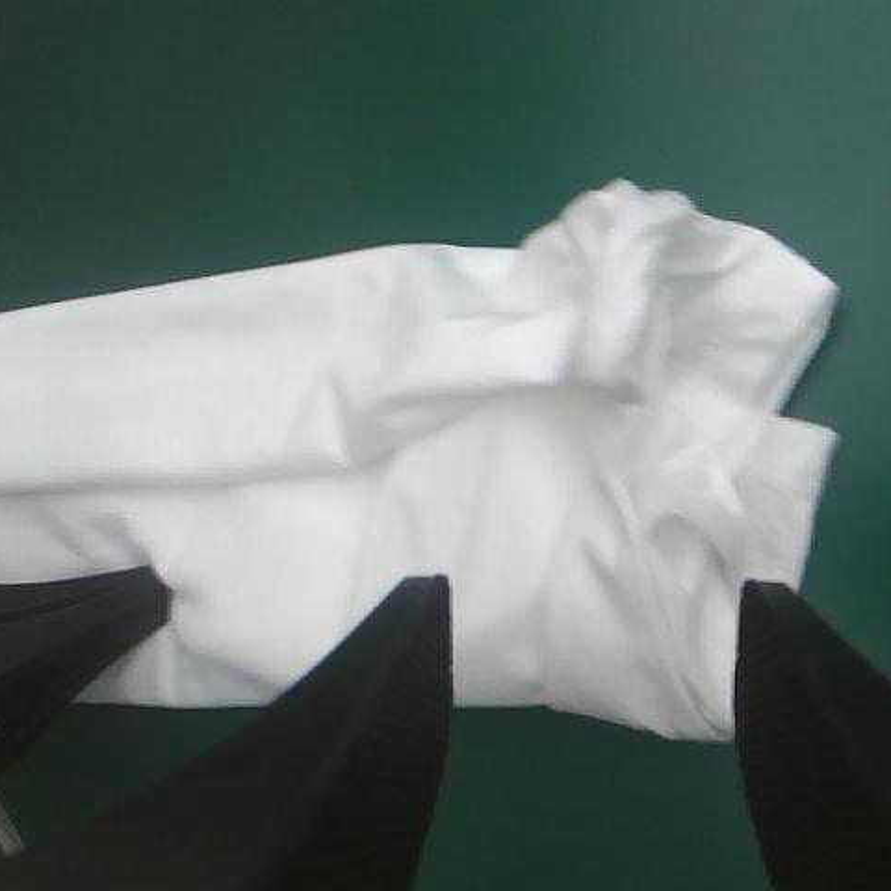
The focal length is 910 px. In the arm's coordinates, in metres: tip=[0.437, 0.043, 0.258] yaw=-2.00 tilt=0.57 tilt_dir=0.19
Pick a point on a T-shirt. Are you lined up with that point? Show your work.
T-shirt: pixel (361, 427)
Where the gripper would land: (773, 559)
Error right in the image ≈ -0.147 m
Error up in the image ≈ 0.040 m
Image right, in the arm's axes = (cos(yaw), sin(yaw)) = (cos(-2.00), sin(-2.00)) = (-0.416, -0.909)
Image up, in the arm's axes = (-sin(yaw), cos(yaw)) = (0.909, -0.416)
Move = error right × image right + error up × image up = -0.147 × (-0.416, -0.909) + 0.040 × (0.909, -0.416) = (0.098, 0.117) m
New position = tip + move = (0.437, 0.043) + (0.098, 0.117) = (0.535, 0.160) m
Distance to move = √(0.098² + 0.117²) = 0.153 m
Lined up (within 0.02 m)? 0.153 ≥ 0.02, so no
